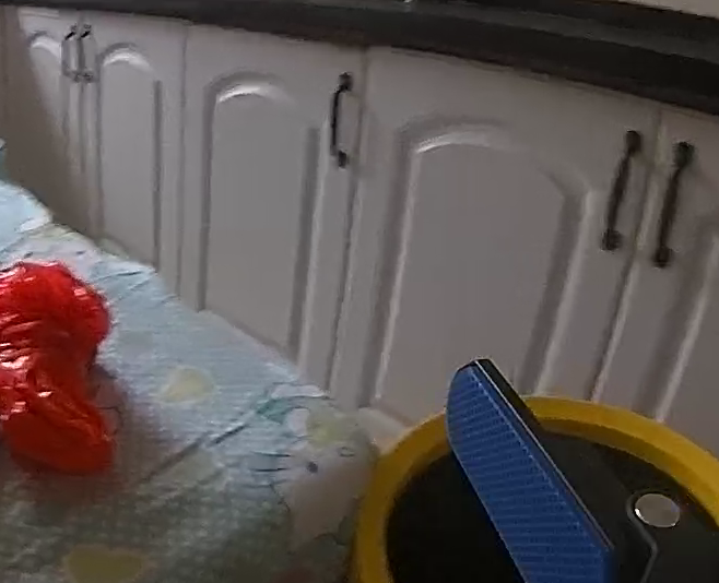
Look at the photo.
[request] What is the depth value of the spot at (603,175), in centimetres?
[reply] 68.5 cm
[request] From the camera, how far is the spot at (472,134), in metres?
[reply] 0.777 m
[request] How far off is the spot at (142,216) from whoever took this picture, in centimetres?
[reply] 130.6 cm
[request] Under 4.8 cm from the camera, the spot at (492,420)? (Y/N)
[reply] N
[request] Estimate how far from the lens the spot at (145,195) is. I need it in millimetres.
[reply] 1279 mm
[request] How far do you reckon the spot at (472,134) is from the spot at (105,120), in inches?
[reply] 34.3 in
